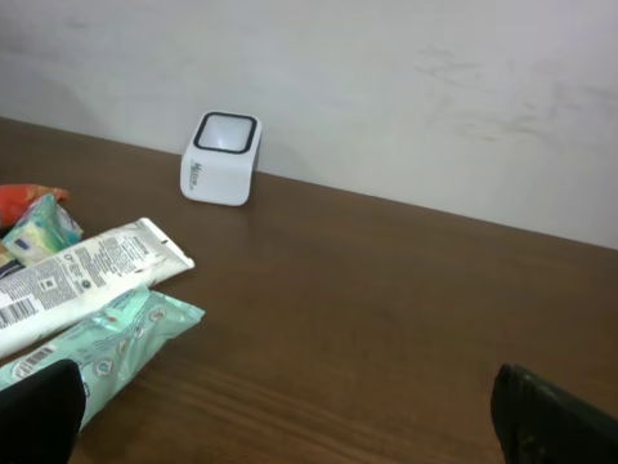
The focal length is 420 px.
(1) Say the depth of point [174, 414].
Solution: 27.1 centimetres
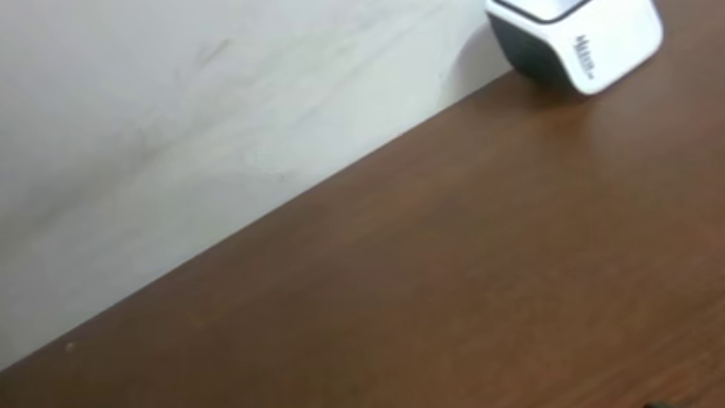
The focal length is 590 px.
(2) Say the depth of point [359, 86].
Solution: 60.6 centimetres
